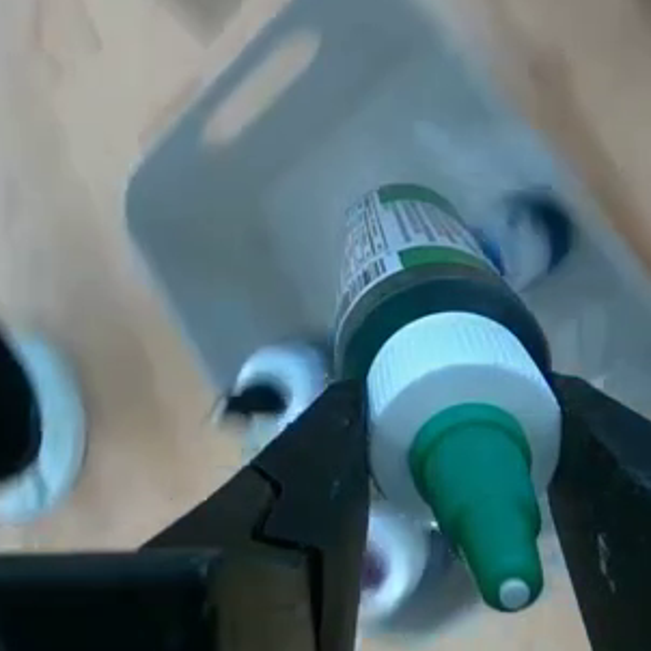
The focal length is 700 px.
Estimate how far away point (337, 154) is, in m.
0.32
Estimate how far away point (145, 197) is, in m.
0.26
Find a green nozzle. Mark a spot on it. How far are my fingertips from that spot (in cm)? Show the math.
Where the fingertips would meet: pixel (449, 396), depth ≈ 11.0 cm
Green nozzle: pixel (468, 453), depth ≈ 8.1 cm
Forward = object depth − fingertip depth = 8.1 − 11.0 = -2.9 cm
Right of the fingertips ≈ 0.0 cm
Down from the fingertips ≈ 0.2 cm
Distance = √(forward² + right² + down²) = √((-2.9)² + 0.0² + 0.2²) = 2.9 cm
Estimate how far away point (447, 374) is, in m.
0.09
